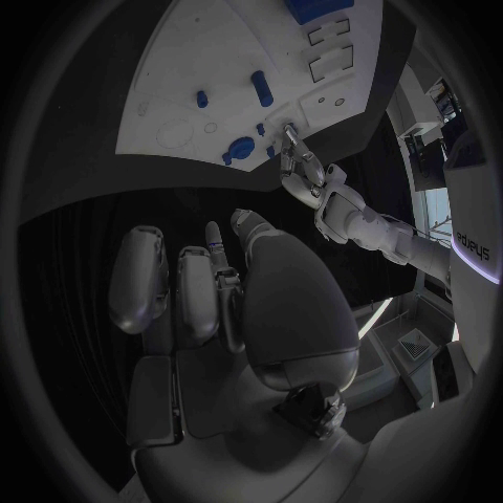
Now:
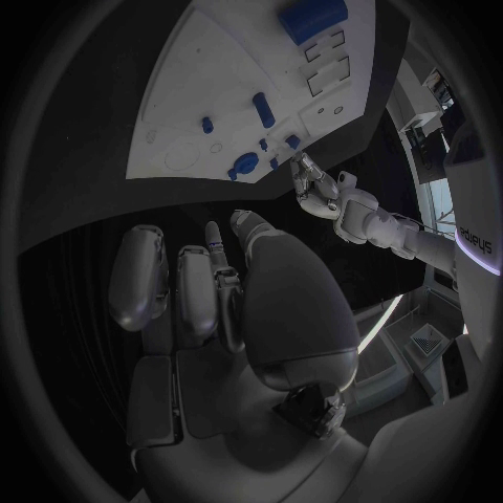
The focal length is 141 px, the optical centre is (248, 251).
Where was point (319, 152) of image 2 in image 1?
[317, 145]
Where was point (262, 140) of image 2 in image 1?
[259, 125]
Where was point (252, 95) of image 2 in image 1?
[250, 73]
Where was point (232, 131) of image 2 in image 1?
[228, 110]
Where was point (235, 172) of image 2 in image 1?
[229, 156]
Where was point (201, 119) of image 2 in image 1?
[196, 93]
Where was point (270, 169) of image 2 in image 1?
[267, 157]
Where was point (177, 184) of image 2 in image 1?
[169, 165]
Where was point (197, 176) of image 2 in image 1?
[190, 157]
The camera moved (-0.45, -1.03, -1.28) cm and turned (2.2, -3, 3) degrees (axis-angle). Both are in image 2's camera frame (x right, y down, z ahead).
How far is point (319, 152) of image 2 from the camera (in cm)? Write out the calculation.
Same point in image 1: (317, 145)
Lens distortion: too large to triangulate
Depth by eye ~ 40.3 cm
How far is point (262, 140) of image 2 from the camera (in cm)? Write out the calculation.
Same point in image 1: (259, 125)
Lens distortion: too large to triangulate
Depth by eye ~ 25.5 cm
